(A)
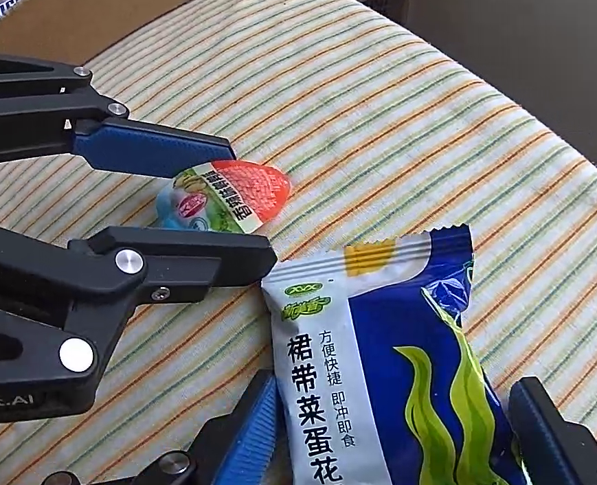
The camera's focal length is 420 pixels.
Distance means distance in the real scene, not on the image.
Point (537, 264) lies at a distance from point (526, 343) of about 0.03 m.
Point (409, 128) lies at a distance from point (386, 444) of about 0.11 m.
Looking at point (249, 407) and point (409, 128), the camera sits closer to point (249, 407).
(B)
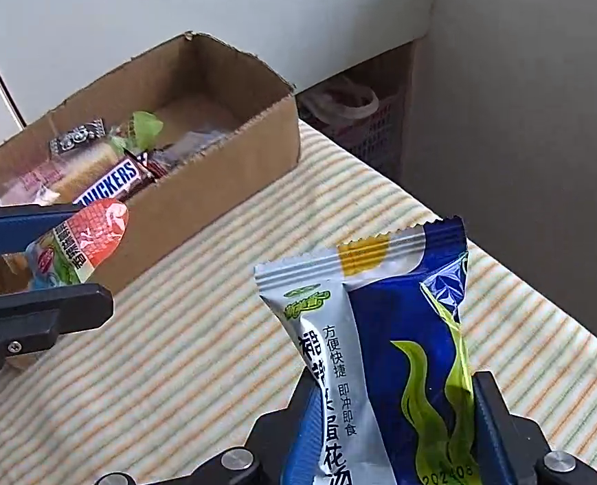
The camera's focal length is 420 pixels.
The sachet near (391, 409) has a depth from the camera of 0.11 m.
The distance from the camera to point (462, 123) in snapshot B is 0.72 m.
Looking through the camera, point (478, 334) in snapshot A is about 0.12 m away.
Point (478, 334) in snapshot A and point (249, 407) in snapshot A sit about 0.07 m from each other.
